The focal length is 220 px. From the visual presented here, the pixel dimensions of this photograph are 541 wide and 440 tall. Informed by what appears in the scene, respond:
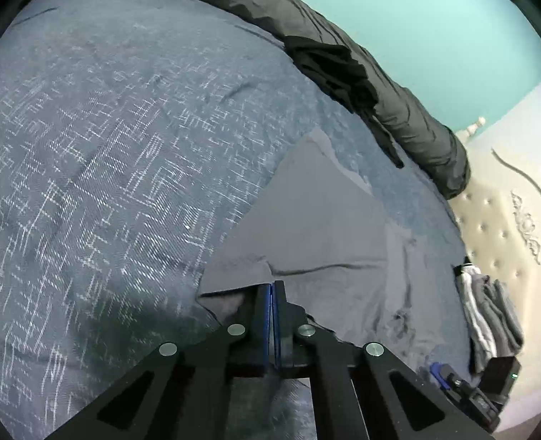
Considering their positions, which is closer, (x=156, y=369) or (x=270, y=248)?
(x=156, y=369)

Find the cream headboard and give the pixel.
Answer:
(501, 226)

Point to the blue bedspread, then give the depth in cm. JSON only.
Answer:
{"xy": [108, 162], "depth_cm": 10.7}

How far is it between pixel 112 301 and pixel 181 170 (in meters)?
0.09

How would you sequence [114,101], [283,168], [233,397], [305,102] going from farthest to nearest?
[305,102] → [283,168] → [114,101] → [233,397]

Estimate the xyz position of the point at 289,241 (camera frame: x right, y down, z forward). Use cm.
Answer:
(1.4, 1.6, 16.5)

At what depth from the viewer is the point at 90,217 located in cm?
9.1

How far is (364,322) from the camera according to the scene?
17.5 centimetres

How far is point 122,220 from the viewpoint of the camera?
0.10m

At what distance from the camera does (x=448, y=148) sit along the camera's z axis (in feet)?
2.48

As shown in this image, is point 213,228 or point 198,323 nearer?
point 198,323

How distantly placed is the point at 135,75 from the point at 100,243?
0.16m

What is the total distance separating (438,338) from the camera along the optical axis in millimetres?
275

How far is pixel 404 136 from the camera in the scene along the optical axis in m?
0.76

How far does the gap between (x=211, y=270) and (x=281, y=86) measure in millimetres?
326

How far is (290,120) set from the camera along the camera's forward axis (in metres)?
0.27

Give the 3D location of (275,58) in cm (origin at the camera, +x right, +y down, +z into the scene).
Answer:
(1.2, -37.0, 40.8)

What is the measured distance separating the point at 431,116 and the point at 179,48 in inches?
46.28

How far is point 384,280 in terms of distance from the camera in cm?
22.0
